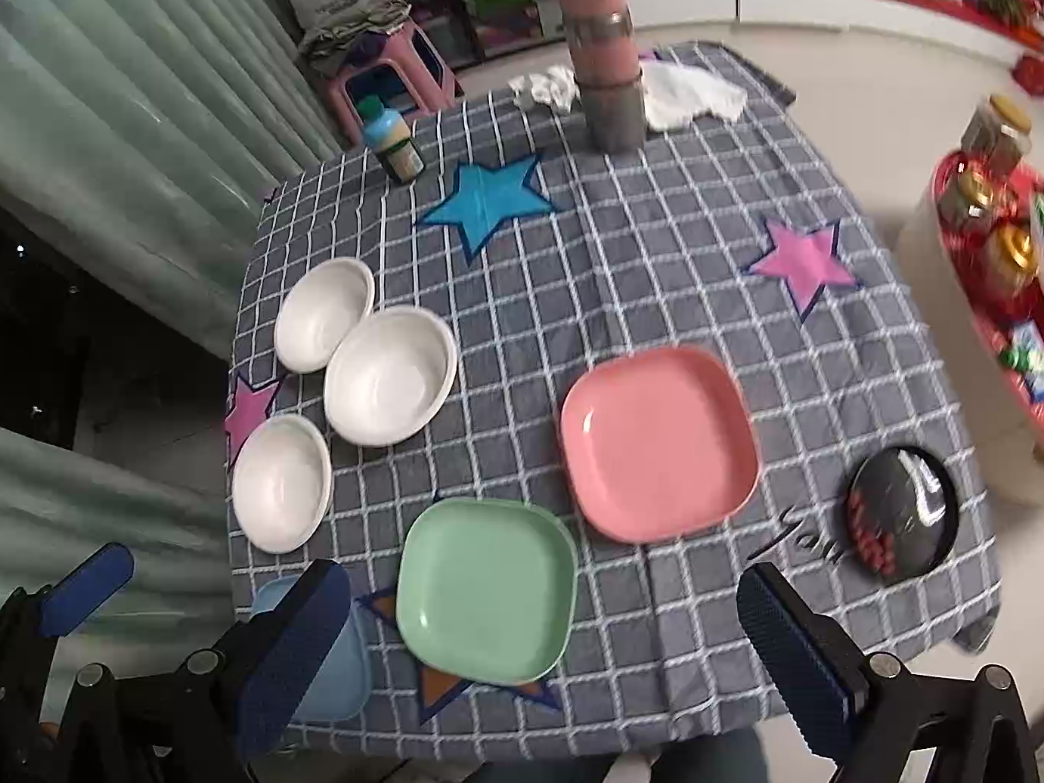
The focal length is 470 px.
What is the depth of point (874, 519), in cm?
30.3
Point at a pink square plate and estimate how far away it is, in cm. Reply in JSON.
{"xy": [659, 450], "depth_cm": 37.0}
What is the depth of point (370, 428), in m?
0.434
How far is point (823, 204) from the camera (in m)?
0.387
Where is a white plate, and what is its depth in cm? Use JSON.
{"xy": [391, 375], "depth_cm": 45.2}
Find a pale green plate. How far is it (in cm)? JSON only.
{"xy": [487, 569], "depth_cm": 38.0}
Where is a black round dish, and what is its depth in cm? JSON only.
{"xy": [903, 505], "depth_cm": 29.6}
